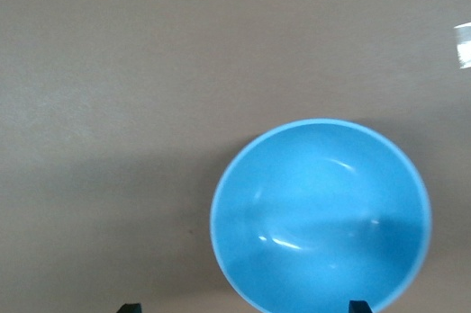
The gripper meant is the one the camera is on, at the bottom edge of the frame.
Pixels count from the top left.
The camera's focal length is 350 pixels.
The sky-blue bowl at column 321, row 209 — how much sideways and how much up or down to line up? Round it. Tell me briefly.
Go 0.05 meters right and 0.03 meters up.

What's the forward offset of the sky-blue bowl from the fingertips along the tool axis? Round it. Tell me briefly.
About 0.10 meters.

